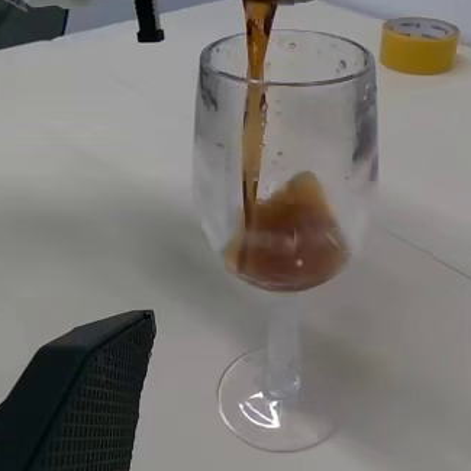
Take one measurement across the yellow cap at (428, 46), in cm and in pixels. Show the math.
Real size: about 8.5 cm
Edge pixels: (383, 42), (456, 50)
Size in the image = sqrt((456 - 383)^2 + (50 - 42)^2) = 73 px
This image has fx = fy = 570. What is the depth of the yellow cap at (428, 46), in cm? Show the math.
Depth = focal length * real size / size in the image = 570 * 8.5 / 73 = 66.4 cm
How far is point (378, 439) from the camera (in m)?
0.284
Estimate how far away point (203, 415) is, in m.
0.294
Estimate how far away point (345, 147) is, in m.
0.193
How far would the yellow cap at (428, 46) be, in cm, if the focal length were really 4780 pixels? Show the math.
Depth = focal length * real size / size in the image = 4780 * 8.5 / 73 = 556.6 cm
